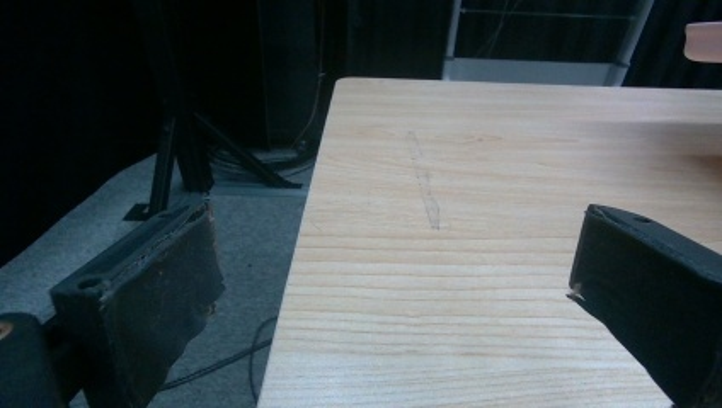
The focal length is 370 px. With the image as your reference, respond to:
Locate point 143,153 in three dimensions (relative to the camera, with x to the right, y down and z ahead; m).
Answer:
(-0.823, -0.190, 1.401)

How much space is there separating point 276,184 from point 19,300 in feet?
2.377

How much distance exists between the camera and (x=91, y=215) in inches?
45.50

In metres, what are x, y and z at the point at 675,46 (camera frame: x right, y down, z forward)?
(1.095, -0.544, 1.269)

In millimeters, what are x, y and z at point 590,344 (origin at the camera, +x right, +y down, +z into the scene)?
(104, 64, 165)

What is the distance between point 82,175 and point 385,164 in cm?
125.8

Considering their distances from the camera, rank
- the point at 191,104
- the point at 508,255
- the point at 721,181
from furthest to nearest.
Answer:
the point at 191,104, the point at 721,181, the point at 508,255

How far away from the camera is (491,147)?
33.2cm

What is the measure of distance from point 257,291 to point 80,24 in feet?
3.160

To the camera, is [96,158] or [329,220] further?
[96,158]

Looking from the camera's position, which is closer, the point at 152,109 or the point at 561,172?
the point at 561,172

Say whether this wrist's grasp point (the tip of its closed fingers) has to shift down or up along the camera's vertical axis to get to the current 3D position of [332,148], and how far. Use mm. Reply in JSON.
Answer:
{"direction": "up", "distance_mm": 54}

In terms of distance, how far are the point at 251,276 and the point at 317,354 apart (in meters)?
0.852

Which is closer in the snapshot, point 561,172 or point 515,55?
point 561,172

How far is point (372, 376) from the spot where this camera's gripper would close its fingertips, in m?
0.075

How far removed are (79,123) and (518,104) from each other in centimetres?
127.0

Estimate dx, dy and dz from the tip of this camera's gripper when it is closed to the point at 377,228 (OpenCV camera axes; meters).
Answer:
(0.001, 0.009, 0.120)

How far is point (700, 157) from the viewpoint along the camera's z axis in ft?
1.059

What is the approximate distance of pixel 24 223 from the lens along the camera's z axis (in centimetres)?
99.4

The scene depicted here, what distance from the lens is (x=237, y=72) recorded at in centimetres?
125.3

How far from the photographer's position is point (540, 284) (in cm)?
19.5

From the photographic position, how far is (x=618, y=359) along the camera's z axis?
0.159 metres

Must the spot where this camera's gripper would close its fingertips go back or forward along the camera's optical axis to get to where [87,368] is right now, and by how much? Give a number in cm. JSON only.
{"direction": "back", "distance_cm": 5.5}

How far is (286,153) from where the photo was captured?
1.421 metres

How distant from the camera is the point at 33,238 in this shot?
1022 mm

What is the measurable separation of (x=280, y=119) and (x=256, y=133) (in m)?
0.107

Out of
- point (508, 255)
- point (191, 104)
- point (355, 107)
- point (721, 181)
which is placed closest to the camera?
point (508, 255)
